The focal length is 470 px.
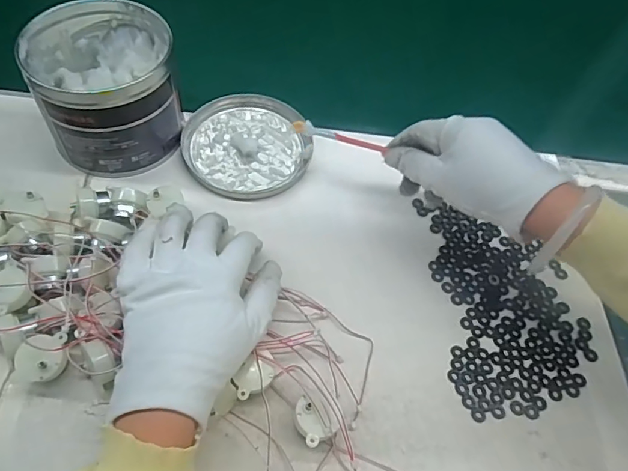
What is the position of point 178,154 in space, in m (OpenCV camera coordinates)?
(-0.136, -0.080, 0.452)

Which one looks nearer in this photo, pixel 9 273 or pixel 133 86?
pixel 9 273

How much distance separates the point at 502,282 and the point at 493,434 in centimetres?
13.1

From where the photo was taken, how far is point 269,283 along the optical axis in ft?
1.158

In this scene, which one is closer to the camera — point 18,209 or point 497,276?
point 18,209

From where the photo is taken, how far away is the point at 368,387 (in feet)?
1.184

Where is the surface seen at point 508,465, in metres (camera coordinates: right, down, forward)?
(0.136, 0.163, 0.341)

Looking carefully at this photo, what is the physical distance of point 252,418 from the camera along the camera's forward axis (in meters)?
0.335

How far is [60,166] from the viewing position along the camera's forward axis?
42.7cm

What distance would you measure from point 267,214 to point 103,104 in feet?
0.563

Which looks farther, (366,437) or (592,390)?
(592,390)

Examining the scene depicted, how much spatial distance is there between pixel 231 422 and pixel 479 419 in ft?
0.603

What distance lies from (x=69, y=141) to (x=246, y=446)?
297 mm

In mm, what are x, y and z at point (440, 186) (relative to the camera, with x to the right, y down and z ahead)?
(93, -37, 360)

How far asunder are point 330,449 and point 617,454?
0.689 ft

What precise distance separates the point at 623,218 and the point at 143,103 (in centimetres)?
37.7

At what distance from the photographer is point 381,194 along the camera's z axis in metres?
0.462

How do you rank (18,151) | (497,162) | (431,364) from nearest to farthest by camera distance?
(497,162) < (431,364) < (18,151)

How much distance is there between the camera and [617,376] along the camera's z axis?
39.1cm

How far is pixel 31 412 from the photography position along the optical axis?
31.6cm

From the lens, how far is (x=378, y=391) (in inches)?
14.20

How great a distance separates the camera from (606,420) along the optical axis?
1.216ft

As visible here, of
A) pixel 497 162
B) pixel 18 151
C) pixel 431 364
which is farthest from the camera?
pixel 18 151
